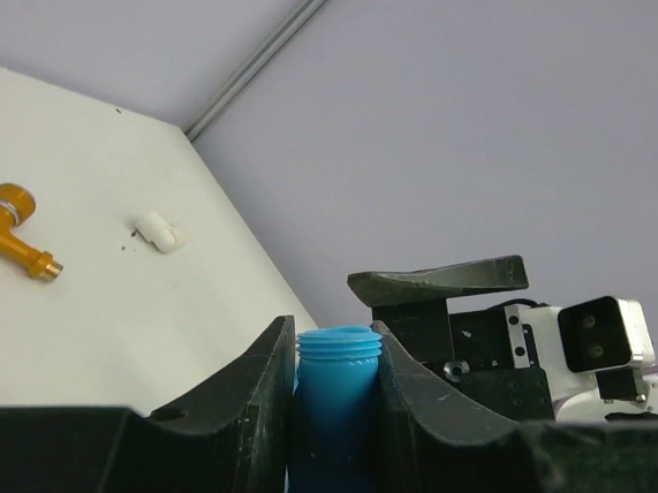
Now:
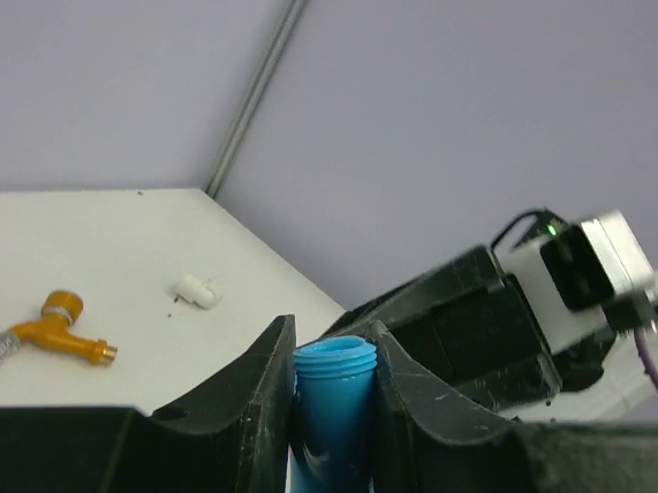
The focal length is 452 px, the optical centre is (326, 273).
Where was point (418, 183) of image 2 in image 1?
[404, 193]
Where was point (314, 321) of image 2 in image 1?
[265, 297]
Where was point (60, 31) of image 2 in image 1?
out of view
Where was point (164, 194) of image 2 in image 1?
[143, 120]
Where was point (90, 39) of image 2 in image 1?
out of view
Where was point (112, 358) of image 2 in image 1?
[55, 275]
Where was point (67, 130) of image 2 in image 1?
[61, 13]
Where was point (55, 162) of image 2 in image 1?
[36, 44]
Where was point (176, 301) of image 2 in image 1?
[133, 235]
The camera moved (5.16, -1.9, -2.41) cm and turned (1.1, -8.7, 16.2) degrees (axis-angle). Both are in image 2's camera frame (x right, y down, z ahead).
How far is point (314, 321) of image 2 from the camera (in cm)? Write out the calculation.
In image 1: (265, 297)
Lens distortion: small
Without the rotation = (265, 297) rotated by (-1.1, 8.7, -16.2) degrees = (343, 312)
Disparity in x = 343 - 314 = 29 px
Pixels from centre = 343 - 326 = 17 px
Depth = (focal length × move right - pixels from centre × move ahead) / disparity = (452 × 5.16 - 17 × (-2.41)) / 29 = (2332.32 - (-40.97)) / 29 = 2373.29 / 29 = 81.8 cm
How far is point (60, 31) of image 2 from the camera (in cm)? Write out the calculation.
In image 1: out of view, so can't triangulate
Depth ≈ 58.6 cm
